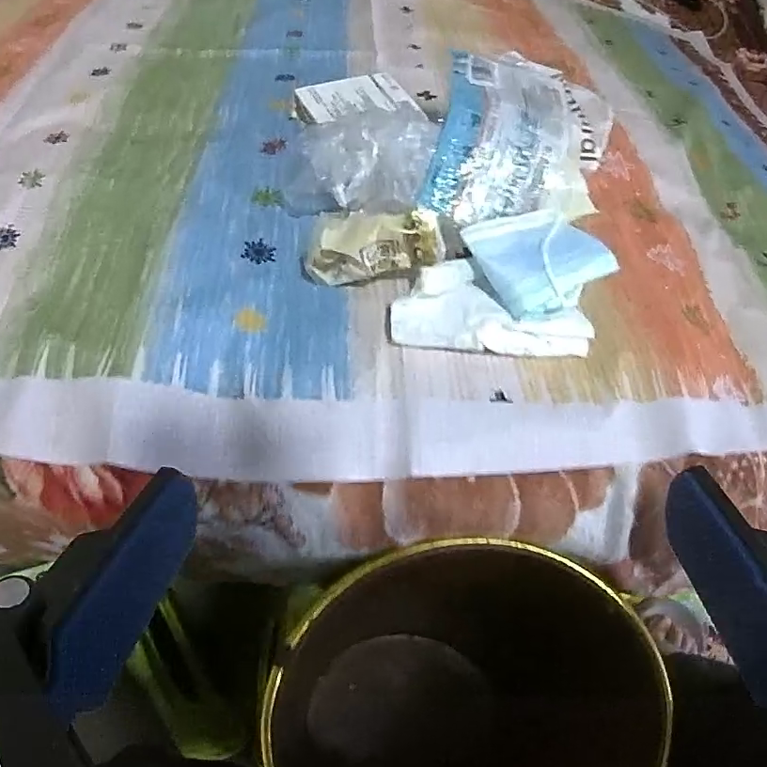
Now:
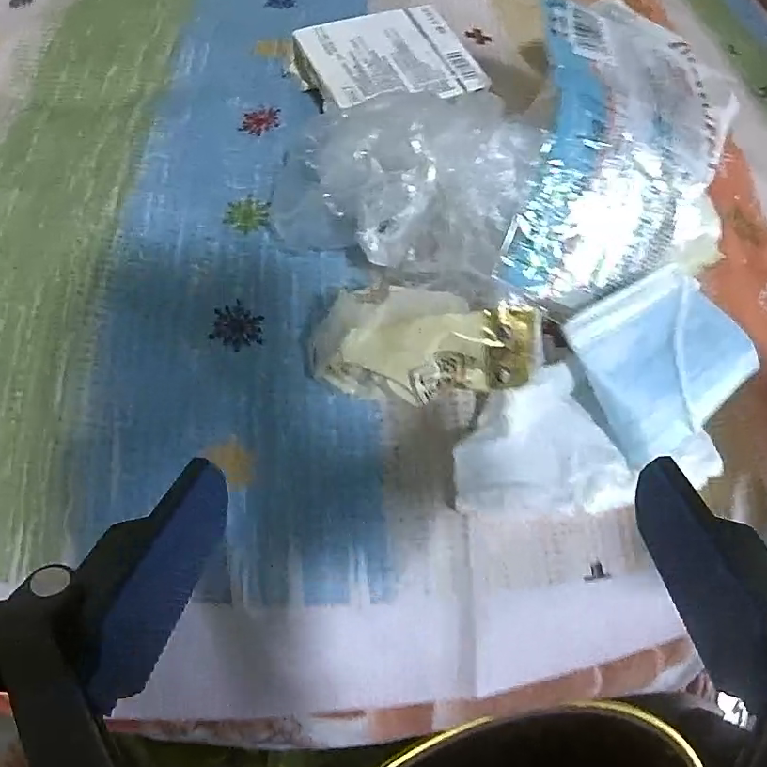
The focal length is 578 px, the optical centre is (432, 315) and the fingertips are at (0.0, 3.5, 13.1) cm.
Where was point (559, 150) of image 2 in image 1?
[450, 131]
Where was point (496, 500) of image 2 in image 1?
[419, 333]
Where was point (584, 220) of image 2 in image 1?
[470, 172]
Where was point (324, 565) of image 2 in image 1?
[306, 374]
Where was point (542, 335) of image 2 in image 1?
[443, 233]
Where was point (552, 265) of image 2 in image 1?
[450, 197]
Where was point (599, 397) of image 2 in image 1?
[486, 273]
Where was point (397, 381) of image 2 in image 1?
[353, 258]
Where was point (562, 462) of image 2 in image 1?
[465, 314]
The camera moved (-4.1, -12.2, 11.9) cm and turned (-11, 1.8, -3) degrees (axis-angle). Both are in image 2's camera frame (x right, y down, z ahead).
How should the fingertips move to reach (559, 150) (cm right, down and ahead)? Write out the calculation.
Match in image 1: (450, 131)
Lens distortion: small
Corrected for the turn = (450, 131) rotated by (11, -1.8, 3) degrees = (446, 0)
Parallax in y = 0 - 150 = -150 px
Pixels from centre = 0 - 315 = -315 px
Depth = (focal length · move down - pixels from centre · move ahead) / parallax = (578 · (-12.2) - (-315) · 11.9) / (-150) = (-7051.6 - (-3748.5)) / (-150) = -3303.1 / (-150) = 22.0 cm
Right of the camera ≈ 5.1 cm
Down from the camera ≈ -6.6 cm
Offset = (right, down, depth) - fingertips = (5.1, -6.6, 22.0) - (0.0, 3.5, 13.1) = (5.1, -10.1, 8.9) cm
Between the fingers? no
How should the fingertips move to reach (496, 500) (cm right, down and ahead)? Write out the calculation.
Match in image 1: (419, 333)
Lens distortion: small
Corrected for the turn = (419, 333) rotated by (11, -1.8, 3) degrees = (402, 220)
Parallax in y = 220 - 500 = -280 px
Pixels from centre = 220 - 315 = -95 px
Depth = (focal length · move down - pixels from centre · move ahead) / parallax = (578 · (-12.2) - (-95) · 11.9) / (-280) = (-7051.6 - (-1130.5)) / (-280) = -5921.1 / (-280) = 21.1 cm
Right of the camera ≈ 2.5 cm
Down from the camera ≈ 7.0 cm
Offset = (right, down, depth) - fingertips = (2.5, 7.0, 21.1) - (0.0, 3.5, 13.1) = (2.5, 3.5, 8.0) cm
Between the fingers? no
